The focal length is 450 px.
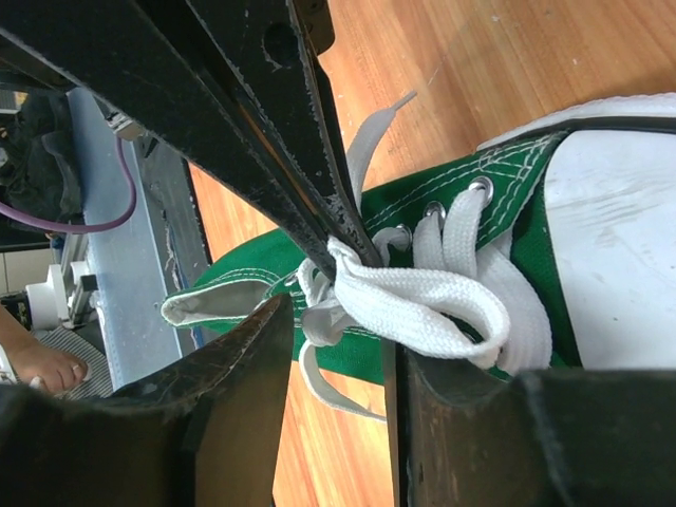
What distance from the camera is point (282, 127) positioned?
104mm

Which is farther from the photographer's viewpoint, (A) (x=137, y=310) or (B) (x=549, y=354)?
(A) (x=137, y=310)

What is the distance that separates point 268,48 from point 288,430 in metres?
0.275

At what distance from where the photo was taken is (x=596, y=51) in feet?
0.429

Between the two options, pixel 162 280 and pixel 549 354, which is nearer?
pixel 549 354

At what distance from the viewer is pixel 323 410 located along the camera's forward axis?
27.5cm

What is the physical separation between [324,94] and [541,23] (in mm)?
74

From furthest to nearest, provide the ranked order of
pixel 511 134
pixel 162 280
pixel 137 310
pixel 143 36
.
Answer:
pixel 137 310
pixel 162 280
pixel 511 134
pixel 143 36

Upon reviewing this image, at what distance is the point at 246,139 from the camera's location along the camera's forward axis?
4.08 inches

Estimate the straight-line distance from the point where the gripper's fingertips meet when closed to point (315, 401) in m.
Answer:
0.153

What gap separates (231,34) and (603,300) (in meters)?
0.096

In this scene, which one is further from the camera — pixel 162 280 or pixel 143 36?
pixel 162 280

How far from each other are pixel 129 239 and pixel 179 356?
20.1 centimetres

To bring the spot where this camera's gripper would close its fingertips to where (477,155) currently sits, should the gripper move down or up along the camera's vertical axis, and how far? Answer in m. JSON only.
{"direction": "up", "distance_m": 0.045}

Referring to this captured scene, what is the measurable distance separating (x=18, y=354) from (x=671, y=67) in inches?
39.66

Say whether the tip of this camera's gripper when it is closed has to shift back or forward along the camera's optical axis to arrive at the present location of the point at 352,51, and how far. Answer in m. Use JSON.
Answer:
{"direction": "forward", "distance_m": 0.068}

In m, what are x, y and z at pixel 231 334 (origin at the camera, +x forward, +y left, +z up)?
(0.112, 0.026, -0.020)

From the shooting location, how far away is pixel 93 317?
3.181ft

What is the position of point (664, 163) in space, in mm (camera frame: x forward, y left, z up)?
(87, -65, 18)

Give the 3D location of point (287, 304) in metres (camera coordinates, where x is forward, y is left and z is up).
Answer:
(0.145, 0.016, -0.016)

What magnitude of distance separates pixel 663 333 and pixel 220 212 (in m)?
0.321

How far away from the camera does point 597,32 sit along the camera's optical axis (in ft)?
0.426

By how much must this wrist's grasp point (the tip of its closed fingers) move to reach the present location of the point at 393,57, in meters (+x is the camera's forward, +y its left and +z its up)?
(0.047, -0.025, 0.103)

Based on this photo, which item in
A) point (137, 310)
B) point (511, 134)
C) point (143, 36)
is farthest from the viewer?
point (137, 310)

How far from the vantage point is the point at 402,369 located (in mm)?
86

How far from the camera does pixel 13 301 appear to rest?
101.4 centimetres

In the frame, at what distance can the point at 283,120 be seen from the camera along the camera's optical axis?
104mm
